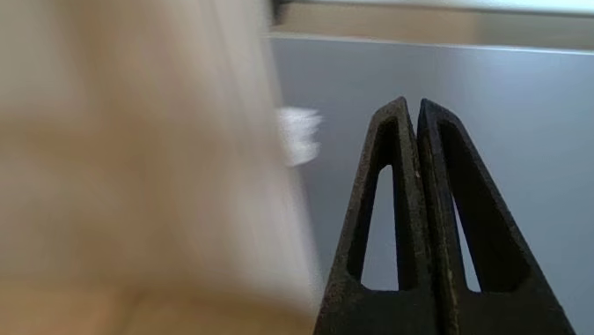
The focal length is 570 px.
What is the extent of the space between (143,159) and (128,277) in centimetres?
41.8

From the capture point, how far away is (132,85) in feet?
2.613

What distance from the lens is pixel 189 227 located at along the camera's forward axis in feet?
3.416

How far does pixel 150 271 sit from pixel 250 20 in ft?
2.268

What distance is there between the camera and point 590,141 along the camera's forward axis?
0.578m

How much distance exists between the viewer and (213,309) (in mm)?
1257

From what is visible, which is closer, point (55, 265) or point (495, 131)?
point (495, 131)

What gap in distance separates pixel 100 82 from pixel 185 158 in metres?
0.164

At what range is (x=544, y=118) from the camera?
1.867ft

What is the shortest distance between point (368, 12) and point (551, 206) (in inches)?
12.72

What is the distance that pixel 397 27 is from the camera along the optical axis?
1.830ft

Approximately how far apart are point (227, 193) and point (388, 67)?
446 mm

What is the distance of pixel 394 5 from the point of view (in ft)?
1.914

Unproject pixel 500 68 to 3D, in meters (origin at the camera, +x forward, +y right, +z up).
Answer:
(0.534, 0.196, 0.097)

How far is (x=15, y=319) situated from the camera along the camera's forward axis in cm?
130.5

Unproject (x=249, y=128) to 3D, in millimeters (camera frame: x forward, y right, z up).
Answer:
(809, -64, 57)

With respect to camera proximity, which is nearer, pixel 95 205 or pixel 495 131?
pixel 495 131

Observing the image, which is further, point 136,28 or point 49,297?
point 49,297

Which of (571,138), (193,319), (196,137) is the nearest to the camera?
(571,138)

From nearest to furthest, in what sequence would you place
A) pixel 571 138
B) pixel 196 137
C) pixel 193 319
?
pixel 571 138
pixel 196 137
pixel 193 319

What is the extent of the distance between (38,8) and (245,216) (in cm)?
43.5

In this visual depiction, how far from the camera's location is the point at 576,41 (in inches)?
20.01

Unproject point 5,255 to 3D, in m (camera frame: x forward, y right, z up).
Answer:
(1.290, -0.601, -0.178)
